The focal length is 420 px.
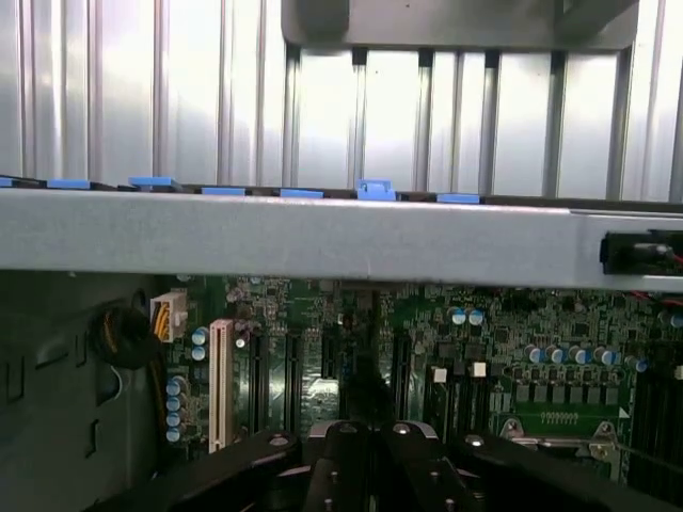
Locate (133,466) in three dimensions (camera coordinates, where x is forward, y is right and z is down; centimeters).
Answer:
(22.2, -11.0, 11.0)

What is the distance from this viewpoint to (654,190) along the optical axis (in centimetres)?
25.6

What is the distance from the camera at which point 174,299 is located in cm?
22.3

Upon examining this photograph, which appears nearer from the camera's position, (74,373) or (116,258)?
(116,258)

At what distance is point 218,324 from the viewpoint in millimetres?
229

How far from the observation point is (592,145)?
25.4 cm

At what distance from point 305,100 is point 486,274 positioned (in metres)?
0.197

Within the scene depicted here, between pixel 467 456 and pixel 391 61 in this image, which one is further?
pixel 391 61

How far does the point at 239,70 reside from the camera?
24.8 centimetres

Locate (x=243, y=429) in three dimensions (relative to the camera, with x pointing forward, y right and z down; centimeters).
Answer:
(24.3, -5.6, 9.8)

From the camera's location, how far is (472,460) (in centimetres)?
9.4

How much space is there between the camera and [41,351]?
151 millimetres

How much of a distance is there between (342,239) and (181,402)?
7.79 inches

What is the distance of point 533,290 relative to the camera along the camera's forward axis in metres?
0.238

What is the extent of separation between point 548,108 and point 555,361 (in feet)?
0.492

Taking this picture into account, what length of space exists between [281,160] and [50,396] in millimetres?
164

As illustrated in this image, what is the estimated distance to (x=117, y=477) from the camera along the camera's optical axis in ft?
0.680

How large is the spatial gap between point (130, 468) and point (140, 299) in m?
0.089

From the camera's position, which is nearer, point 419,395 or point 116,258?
point 116,258

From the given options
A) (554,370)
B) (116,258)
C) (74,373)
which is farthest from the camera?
(554,370)

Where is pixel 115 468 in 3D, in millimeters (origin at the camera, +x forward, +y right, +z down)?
(206, -111, 103)

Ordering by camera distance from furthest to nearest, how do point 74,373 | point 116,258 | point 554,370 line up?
point 554,370 → point 74,373 → point 116,258

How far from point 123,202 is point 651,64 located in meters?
0.304
